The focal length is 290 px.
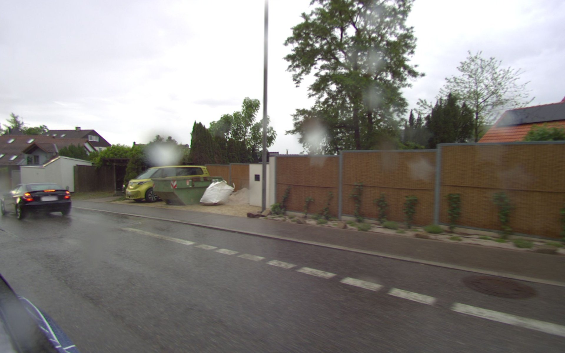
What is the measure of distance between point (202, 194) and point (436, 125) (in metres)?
17.8

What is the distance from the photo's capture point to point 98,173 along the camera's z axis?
968 inches

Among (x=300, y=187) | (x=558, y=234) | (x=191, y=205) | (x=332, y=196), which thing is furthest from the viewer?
(x=191, y=205)

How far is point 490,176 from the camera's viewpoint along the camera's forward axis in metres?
6.06

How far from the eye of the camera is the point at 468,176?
20.7 ft

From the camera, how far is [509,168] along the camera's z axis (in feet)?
19.2

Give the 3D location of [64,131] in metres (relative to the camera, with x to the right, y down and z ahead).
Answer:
(-50.91, -10.22, 69.97)

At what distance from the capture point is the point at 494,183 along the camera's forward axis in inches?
237

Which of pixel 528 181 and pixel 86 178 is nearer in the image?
pixel 528 181

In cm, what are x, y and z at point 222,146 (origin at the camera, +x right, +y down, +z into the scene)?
(-482, -239, 2535)

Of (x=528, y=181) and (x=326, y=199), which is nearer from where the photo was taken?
(x=528, y=181)

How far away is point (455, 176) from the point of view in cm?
646

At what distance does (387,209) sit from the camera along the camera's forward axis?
7.47m

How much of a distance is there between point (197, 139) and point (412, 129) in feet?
57.7

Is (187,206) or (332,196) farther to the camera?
(187,206)

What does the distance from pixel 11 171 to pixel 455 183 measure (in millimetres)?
39650

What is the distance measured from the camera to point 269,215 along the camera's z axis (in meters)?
9.24

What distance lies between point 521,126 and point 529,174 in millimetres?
18382

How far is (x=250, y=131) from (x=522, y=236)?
27.3 meters

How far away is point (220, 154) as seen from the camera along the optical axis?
24.8 m

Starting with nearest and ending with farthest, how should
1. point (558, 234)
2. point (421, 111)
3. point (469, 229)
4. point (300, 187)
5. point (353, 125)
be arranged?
point (558, 234)
point (469, 229)
point (300, 187)
point (353, 125)
point (421, 111)

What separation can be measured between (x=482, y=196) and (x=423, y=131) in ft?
59.1

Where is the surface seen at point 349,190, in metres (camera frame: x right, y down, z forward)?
(1.99, 0.41, 8.17)
